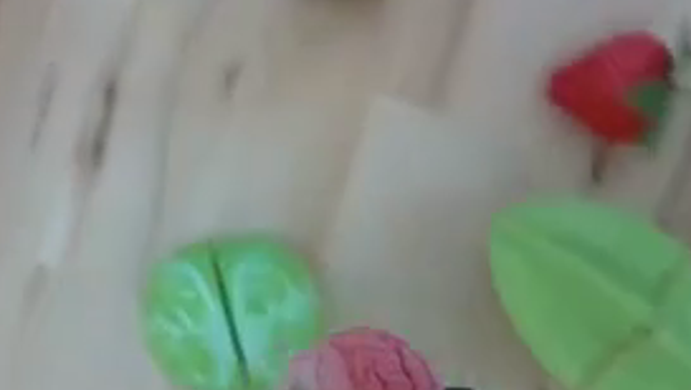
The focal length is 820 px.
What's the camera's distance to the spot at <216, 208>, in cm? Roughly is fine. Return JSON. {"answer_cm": 26}
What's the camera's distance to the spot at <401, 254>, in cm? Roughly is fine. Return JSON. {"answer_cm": 26}
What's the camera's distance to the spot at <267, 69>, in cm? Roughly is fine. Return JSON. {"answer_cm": 26}
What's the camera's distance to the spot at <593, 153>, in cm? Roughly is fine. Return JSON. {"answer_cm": 26}
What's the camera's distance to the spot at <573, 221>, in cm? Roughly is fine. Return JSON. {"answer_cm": 23}
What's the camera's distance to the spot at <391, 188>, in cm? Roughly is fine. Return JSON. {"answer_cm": 26}
